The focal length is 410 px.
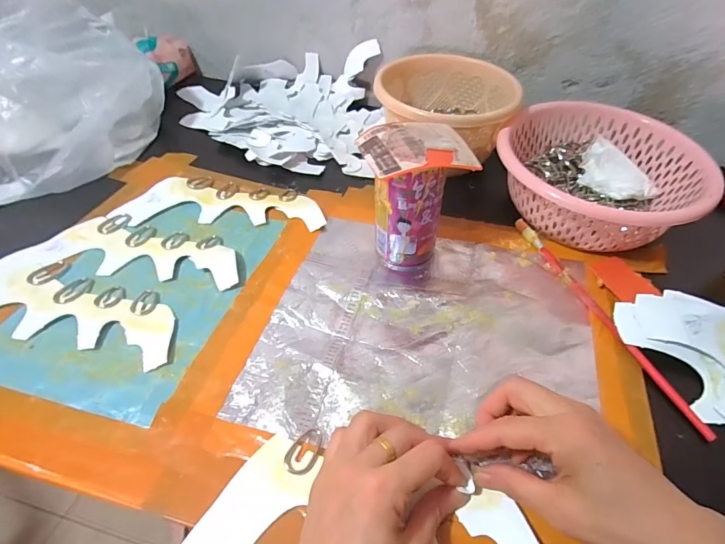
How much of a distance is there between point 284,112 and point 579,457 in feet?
1.73

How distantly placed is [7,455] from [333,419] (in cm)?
21.5

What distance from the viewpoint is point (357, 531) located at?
0.710 ft

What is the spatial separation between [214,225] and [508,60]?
0.44m

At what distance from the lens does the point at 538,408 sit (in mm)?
255

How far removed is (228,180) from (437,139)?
27.5cm

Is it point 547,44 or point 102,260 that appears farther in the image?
point 547,44

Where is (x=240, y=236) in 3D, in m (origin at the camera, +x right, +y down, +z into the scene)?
(-0.126, -0.037, 0.445)

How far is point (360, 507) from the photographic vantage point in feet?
0.72

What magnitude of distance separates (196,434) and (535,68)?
1.895 feet

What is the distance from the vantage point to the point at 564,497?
0.22 metres

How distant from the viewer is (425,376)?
33.3 cm

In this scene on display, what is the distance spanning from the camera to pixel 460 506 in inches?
10.58

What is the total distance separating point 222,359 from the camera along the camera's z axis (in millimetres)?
342

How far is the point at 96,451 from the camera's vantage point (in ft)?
0.99

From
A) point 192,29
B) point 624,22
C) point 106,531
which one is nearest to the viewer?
point 624,22

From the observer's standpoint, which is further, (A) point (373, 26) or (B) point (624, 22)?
(A) point (373, 26)

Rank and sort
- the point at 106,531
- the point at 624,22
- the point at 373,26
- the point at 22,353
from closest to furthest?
1. the point at 22,353
2. the point at 624,22
3. the point at 373,26
4. the point at 106,531

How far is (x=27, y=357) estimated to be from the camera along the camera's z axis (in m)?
0.35

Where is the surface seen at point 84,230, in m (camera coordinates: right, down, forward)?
(-0.277, -0.041, 0.442)

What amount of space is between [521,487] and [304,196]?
36.8 centimetres

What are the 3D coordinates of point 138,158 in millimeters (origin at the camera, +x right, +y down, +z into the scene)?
(-278, -143, 545)

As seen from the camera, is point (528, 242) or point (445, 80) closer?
point (528, 242)
